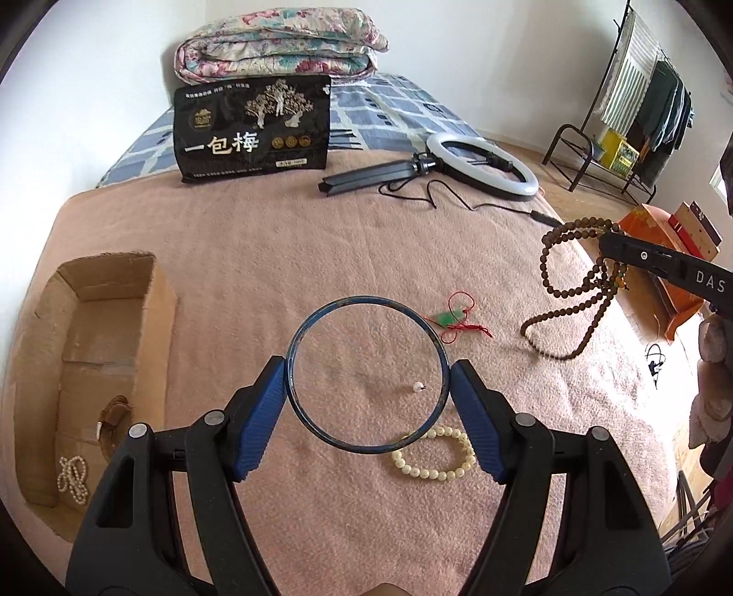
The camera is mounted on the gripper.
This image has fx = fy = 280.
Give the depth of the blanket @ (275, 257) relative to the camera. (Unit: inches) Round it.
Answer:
12 in.
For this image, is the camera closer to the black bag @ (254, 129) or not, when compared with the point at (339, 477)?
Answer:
No.
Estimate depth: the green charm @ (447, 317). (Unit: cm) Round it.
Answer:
28 cm.
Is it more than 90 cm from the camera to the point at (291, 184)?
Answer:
No.
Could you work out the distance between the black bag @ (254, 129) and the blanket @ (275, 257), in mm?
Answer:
212 mm.
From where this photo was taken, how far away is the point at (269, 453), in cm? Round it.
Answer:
18 cm.
